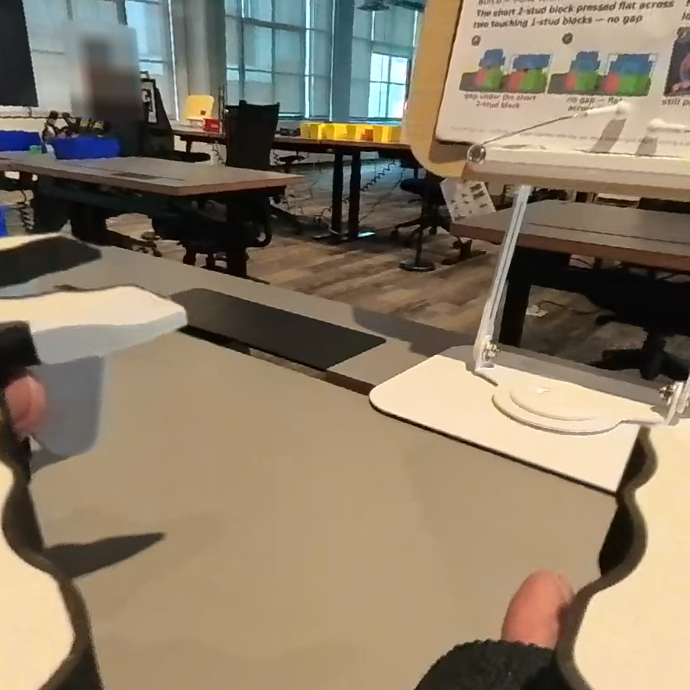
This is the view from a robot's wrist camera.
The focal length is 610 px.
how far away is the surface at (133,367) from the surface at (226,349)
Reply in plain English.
Looks like 0.081 meters.
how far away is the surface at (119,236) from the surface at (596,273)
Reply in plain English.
Looks like 2.736 meters.
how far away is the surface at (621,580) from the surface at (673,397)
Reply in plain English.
Looks like 0.379 meters.
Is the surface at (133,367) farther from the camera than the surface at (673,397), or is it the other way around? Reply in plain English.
I'd go with the surface at (133,367).
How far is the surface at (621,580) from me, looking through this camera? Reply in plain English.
That's 0.076 meters.
